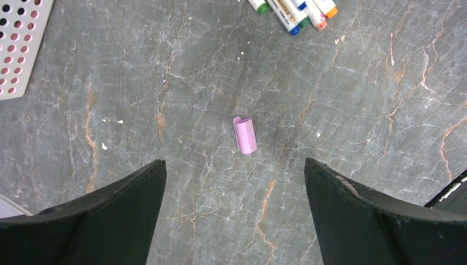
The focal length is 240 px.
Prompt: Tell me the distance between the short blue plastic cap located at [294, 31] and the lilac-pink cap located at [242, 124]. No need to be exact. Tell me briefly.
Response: Roughly 114 mm in a straight line.

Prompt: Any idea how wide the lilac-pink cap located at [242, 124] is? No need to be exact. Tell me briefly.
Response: My estimate is 23 mm.

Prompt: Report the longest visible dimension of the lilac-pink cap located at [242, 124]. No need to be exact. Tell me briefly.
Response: It comes to about 41 mm.

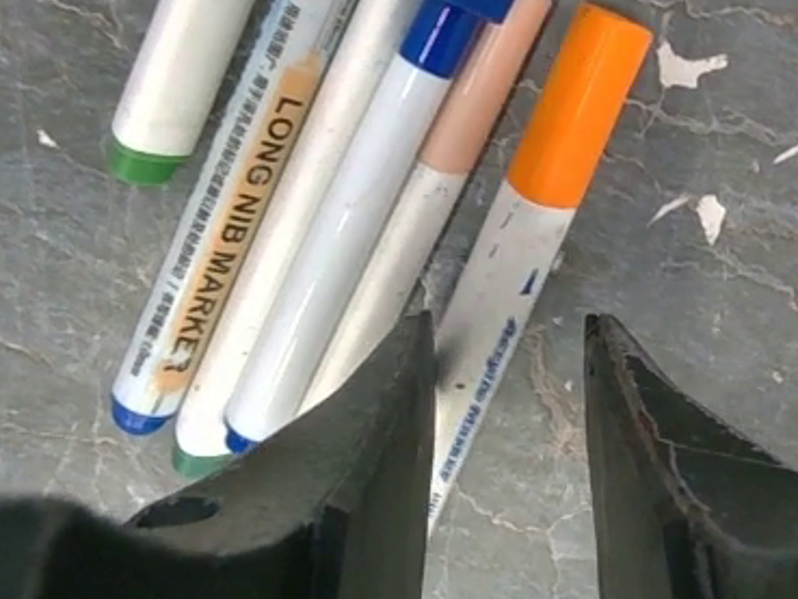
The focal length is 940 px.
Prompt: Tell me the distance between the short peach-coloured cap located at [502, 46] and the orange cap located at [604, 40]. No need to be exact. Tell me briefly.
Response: Roughly 15 mm in a straight line.

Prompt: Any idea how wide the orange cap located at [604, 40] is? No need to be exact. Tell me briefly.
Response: My estimate is 11 mm.

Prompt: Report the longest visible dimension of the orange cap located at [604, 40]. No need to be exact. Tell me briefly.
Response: It comes to about 31 mm.

